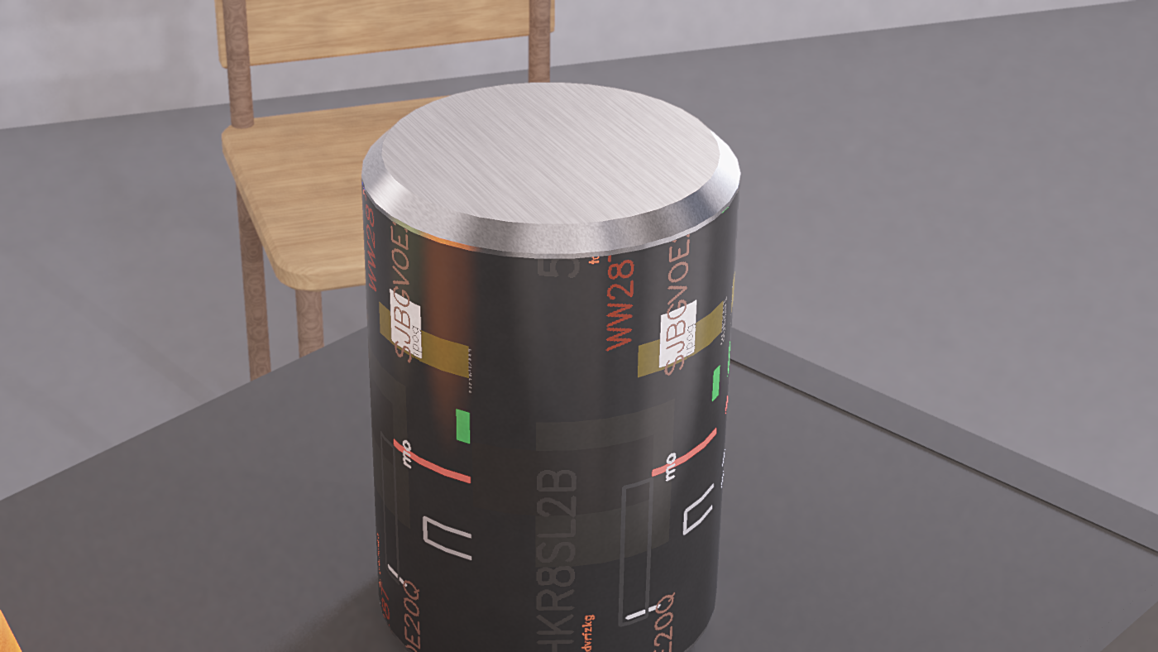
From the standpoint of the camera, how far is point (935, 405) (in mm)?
2877

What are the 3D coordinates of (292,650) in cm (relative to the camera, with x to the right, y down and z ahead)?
(-6.1, 6.9, 44.5)

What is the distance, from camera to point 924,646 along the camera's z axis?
449 mm

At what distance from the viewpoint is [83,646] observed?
0.445m

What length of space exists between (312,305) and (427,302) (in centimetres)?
187.5

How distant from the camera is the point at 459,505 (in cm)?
40.8

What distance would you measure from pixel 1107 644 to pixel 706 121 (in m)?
3.293

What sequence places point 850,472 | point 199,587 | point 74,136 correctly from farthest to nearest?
1. point 74,136
2. point 850,472
3. point 199,587

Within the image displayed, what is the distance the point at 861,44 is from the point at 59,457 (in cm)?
193.6

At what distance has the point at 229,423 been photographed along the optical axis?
0.523 meters

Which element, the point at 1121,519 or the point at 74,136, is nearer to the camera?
the point at 1121,519

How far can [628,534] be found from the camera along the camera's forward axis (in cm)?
41.1

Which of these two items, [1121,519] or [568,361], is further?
[1121,519]

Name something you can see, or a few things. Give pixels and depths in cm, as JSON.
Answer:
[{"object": "can", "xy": [548, 369], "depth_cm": 38.8}]

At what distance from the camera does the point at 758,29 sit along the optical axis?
4.028m

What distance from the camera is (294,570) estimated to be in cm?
47.0

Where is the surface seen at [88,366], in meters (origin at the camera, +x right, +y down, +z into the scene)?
(-0.693, 0.057, 2.940)

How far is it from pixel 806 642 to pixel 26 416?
250.3cm
